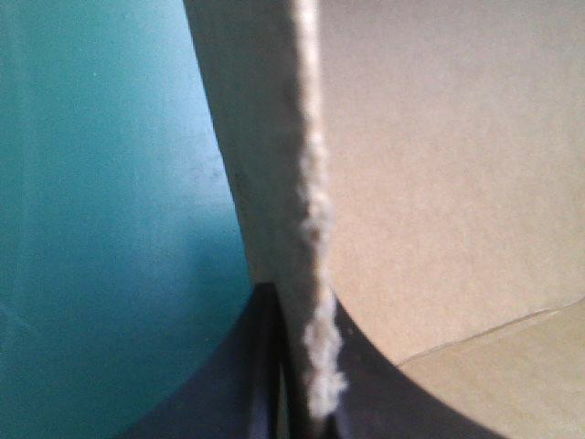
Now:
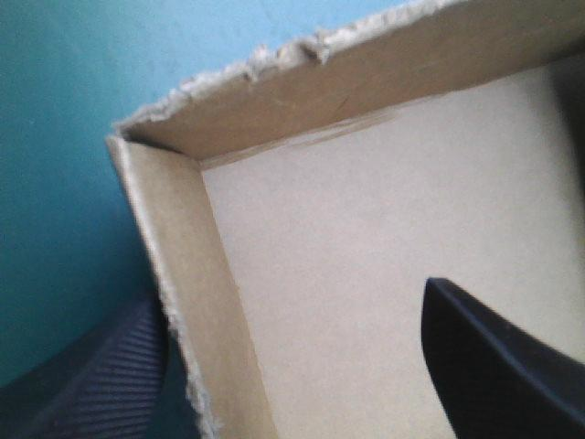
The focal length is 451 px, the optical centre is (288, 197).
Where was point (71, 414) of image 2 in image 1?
on the gripper
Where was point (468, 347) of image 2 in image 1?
on the gripper
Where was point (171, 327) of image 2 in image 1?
moved
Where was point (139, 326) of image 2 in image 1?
on the gripper
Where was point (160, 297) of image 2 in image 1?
on the gripper
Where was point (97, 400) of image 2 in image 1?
on the gripper
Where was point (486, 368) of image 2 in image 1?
on the gripper
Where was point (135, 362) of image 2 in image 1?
on the gripper
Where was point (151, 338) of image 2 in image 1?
on the gripper
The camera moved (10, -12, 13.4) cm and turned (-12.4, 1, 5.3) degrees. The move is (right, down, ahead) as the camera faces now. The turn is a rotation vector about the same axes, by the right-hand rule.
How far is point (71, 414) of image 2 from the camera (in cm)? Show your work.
In image 1: it moves with the camera, so can't triangulate
Depth by eye ~ 7.2 cm
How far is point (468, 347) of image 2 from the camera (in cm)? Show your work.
In image 1: it moves with the camera, so can't triangulate
Depth by eye ~ 9.3 cm
